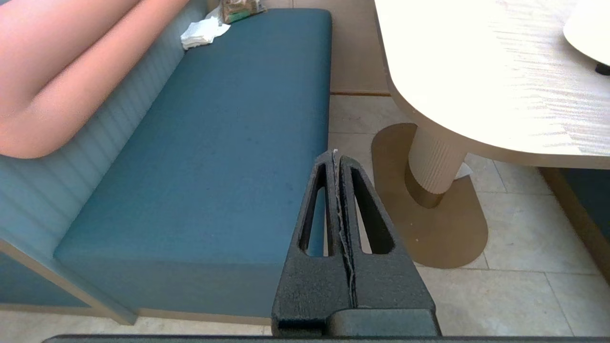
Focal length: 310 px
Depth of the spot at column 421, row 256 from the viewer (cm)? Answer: about 107.5 centimetres
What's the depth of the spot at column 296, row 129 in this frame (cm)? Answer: about 79.3 centimetres
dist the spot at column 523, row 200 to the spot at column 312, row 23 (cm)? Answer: about 110.8 centimetres
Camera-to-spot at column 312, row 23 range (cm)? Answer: about 121.9 centimetres
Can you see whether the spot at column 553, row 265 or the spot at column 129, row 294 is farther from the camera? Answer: the spot at column 553, row 265
